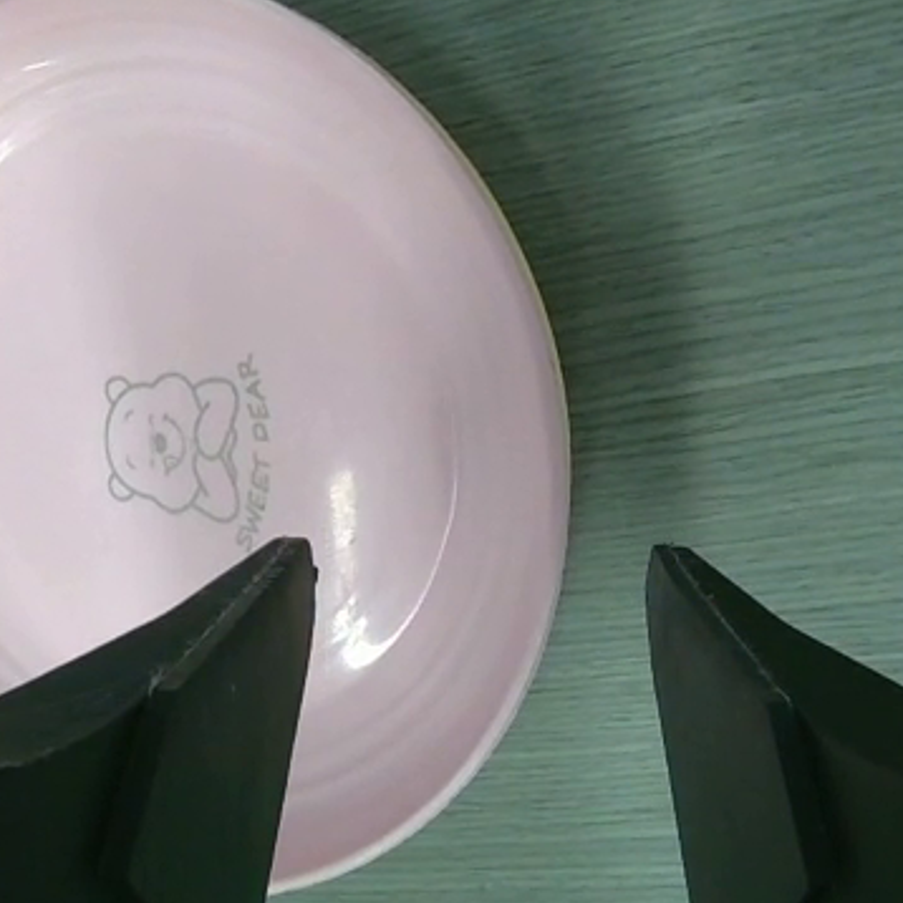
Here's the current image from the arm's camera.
Give the distance from the end effector fingertips to the pink plate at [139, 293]. Round it.
=> ~5 in
